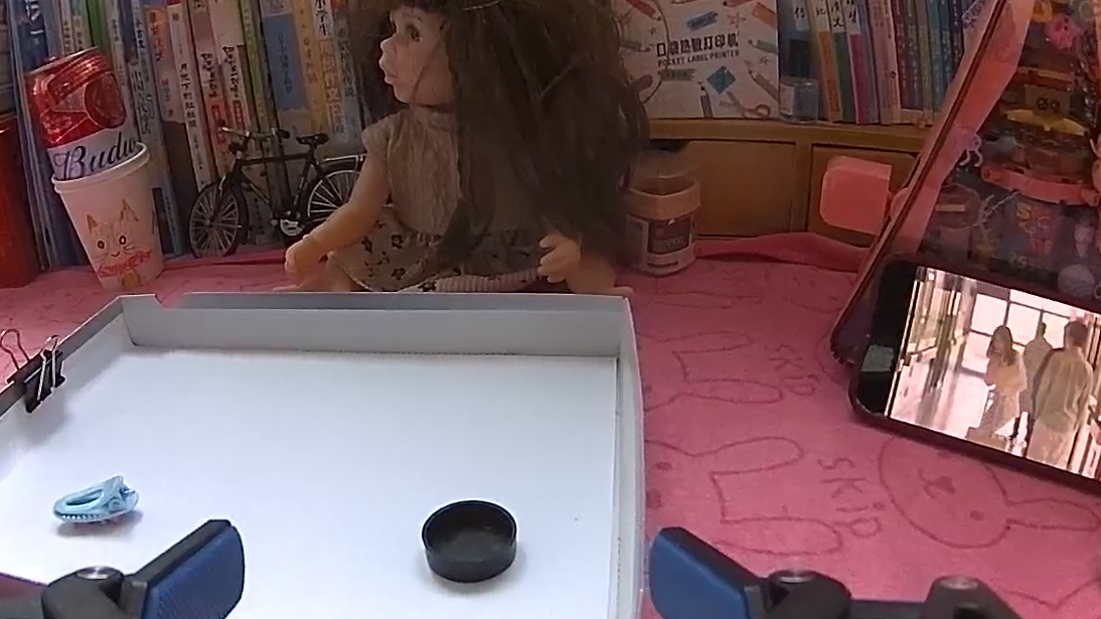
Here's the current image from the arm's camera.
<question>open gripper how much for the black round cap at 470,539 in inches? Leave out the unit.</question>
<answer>1.3</answer>
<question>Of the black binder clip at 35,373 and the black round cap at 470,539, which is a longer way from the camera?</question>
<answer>black binder clip</answer>
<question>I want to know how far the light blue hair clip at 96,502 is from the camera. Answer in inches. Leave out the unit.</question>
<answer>11.1</answer>
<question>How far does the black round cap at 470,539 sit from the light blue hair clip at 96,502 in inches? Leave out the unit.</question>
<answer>6.1</answer>
